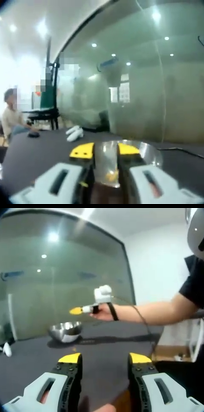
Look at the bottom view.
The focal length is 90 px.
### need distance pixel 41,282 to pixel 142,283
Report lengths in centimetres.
Around 157 cm.

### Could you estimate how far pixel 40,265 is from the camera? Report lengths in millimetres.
Around 597 mm.

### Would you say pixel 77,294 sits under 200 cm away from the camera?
Yes.

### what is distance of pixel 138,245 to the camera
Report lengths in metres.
Around 1.38 m.

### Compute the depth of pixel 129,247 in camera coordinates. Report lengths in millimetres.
Around 1518 mm.

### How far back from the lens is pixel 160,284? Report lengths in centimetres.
Around 126 cm.

